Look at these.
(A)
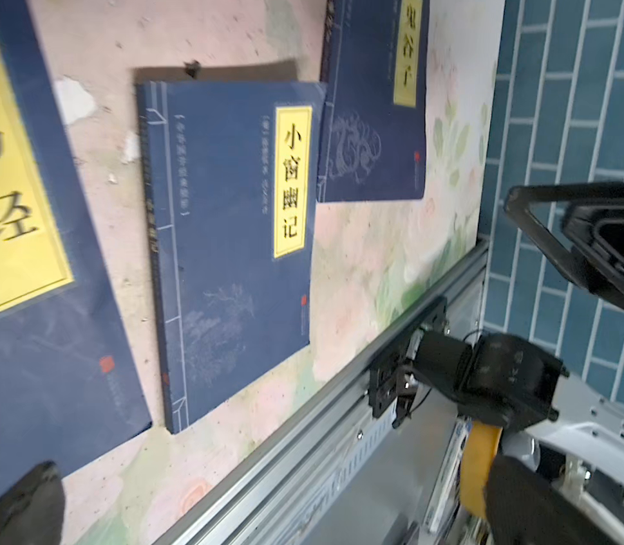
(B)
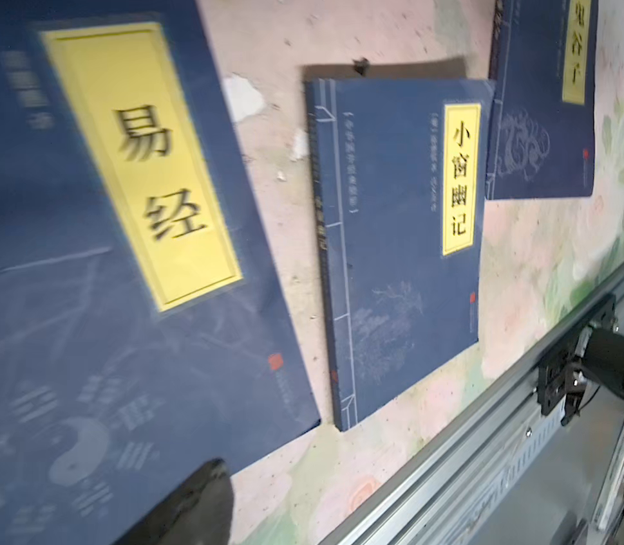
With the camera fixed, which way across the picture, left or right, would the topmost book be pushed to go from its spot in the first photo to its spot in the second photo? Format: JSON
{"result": "right"}

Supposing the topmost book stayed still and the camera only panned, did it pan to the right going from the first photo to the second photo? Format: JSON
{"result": "no"}

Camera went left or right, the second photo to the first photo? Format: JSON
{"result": "right"}

